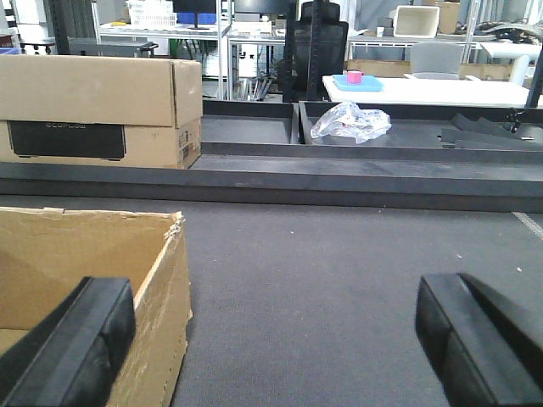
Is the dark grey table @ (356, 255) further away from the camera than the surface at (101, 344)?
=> Yes.
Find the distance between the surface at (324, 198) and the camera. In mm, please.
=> 916 mm.
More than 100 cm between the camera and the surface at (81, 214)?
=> No.
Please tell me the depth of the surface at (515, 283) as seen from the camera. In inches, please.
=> 27.4 in.
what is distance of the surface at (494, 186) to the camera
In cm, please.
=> 89.1 cm.
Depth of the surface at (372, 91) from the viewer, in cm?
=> 217.4 cm.
